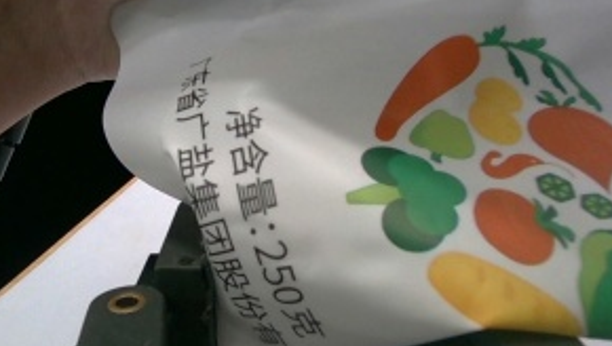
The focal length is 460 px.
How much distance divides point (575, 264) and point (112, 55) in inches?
4.62

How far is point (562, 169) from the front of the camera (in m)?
0.074

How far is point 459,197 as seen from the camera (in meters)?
0.071

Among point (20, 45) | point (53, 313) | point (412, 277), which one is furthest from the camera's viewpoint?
point (53, 313)

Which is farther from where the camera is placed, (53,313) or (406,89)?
(53,313)

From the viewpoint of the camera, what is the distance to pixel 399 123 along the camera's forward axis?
0.075 metres

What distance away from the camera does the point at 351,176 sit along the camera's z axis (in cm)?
7.0

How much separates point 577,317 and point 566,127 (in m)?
0.029

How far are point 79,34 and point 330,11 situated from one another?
3.20 inches

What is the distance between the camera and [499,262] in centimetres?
6.7

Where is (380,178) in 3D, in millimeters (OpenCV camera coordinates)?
(11, 1, 71)

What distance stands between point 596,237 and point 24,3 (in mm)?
137

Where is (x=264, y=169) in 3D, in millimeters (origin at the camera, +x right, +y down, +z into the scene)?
(-7, 0, 73)

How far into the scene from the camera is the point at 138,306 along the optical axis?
0.068m

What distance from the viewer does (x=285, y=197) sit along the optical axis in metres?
0.071

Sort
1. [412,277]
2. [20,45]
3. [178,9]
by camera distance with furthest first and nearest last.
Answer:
[20,45], [178,9], [412,277]

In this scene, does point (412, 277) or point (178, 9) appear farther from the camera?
point (178, 9)

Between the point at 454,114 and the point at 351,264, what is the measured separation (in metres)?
0.029

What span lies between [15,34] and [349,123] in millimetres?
101

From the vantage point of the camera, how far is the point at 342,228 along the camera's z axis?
0.227ft

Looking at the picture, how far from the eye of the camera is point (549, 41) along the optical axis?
81 millimetres

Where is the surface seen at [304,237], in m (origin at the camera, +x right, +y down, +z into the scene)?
(0.000, 0.010, 0.071)

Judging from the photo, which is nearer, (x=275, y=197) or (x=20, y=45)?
(x=275, y=197)
